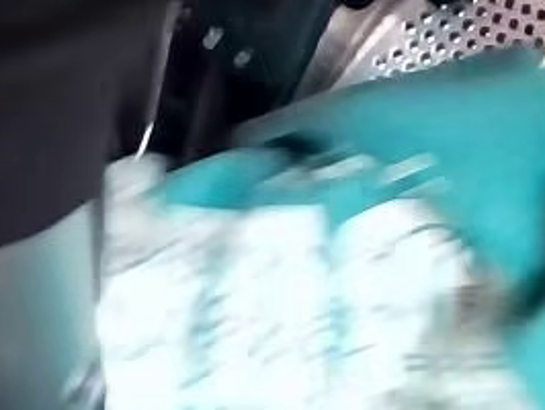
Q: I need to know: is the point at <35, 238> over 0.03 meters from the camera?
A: Yes
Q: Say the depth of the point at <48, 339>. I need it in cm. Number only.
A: 8.4
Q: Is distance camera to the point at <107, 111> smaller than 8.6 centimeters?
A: Yes
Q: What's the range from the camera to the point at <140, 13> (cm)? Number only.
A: 6.1
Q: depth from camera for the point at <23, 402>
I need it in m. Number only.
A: 0.087
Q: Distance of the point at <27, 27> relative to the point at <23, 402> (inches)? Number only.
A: 2.0
